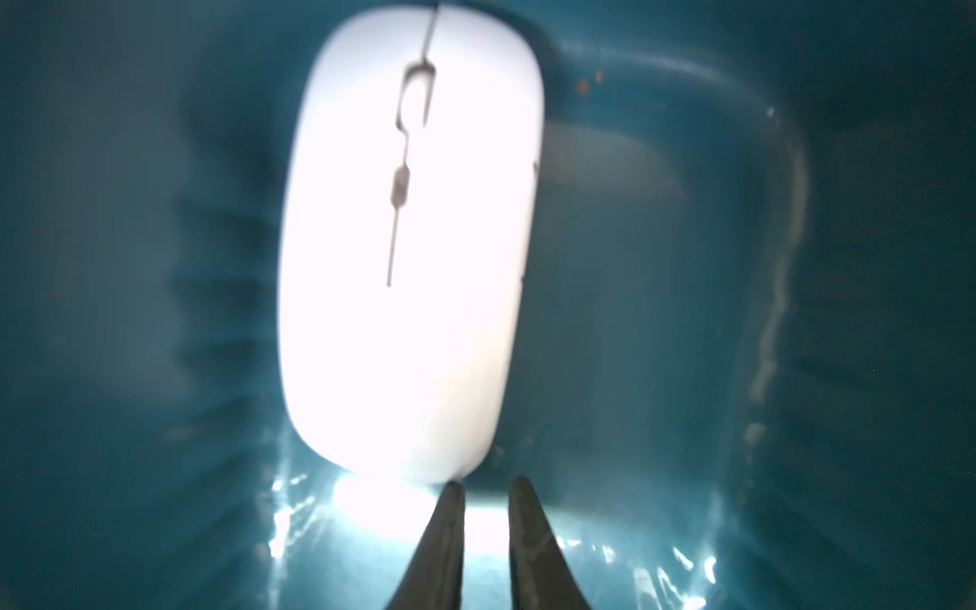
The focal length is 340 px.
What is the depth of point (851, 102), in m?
0.074
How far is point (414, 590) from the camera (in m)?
0.060
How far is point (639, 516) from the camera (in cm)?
10.1
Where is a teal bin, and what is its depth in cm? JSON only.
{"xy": [737, 426], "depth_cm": 9.4}
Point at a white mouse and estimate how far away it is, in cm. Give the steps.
Location: (398, 301)
Edges: (283, 222), (525, 257)
Size in the image = sqrt((525 - 283)^2 + (257 - 222)^2) = 245 px
Physical size ≈ 5.4 cm
Distance from the camera = focal length * physical size / size in the image = 340 * 5.4 / 245 = 7.5 cm
